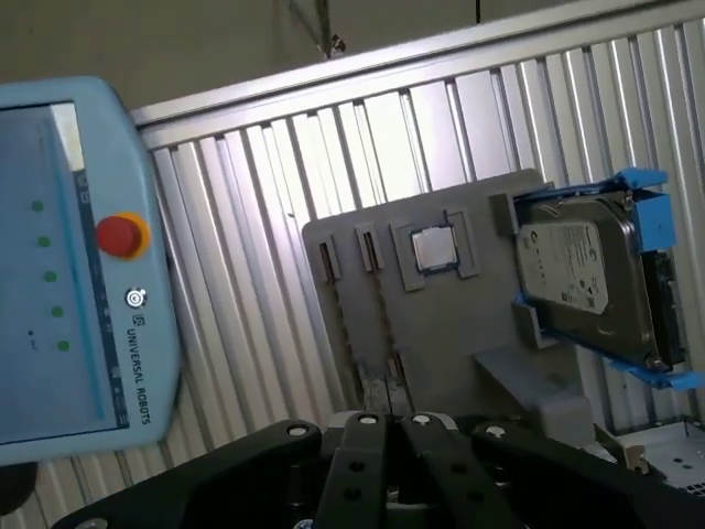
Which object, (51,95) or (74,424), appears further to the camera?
(74,424)

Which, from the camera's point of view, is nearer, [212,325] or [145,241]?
[145,241]

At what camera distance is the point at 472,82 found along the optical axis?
0.362m

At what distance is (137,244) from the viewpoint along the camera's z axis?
12.82 inches

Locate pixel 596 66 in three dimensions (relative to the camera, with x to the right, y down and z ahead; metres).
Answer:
(0.205, -0.171, 0.363)

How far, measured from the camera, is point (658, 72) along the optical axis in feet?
1.196

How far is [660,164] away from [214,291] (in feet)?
1.315

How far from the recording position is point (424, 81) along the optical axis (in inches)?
14.25

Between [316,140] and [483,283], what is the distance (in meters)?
0.186

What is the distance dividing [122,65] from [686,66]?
47.59 inches

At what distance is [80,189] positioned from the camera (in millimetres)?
332

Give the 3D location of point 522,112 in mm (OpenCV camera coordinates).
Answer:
(143, -133, 366)

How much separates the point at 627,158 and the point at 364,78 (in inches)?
9.34

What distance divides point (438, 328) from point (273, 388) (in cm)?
15.4

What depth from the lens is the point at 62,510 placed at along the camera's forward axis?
1.279 ft

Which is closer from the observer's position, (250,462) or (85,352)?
(250,462)

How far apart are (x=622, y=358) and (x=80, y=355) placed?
390 mm

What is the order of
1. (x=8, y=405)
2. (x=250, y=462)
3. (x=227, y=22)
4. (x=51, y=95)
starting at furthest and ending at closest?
(x=227, y=22)
(x=8, y=405)
(x=51, y=95)
(x=250, y=462)

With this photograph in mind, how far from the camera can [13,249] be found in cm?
33.6

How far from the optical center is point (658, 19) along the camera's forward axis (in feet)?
1.178

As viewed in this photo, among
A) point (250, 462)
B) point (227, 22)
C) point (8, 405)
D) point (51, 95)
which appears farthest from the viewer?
point (227, 22)

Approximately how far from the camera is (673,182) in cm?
37.4

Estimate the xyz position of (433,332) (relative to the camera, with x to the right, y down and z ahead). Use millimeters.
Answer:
(69, 54, 374)
